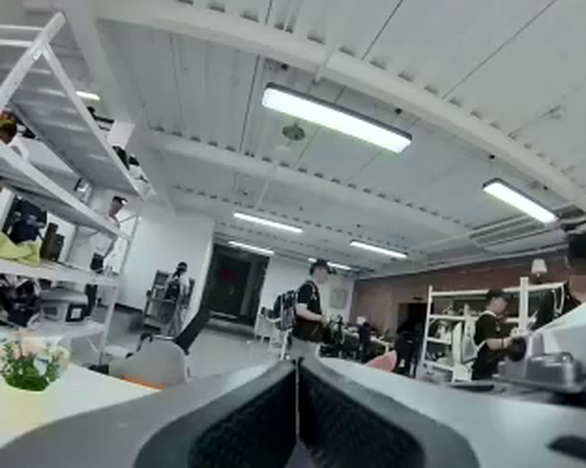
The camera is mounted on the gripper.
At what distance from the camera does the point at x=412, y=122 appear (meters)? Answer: 2.301
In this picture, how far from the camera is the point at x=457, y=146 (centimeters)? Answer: 244.5
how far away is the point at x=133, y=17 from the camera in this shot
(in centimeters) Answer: 147.7
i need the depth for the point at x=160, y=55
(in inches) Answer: 81.0
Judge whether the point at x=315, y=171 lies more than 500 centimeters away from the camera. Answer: nope
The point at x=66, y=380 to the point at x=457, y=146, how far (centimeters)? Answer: 316.2
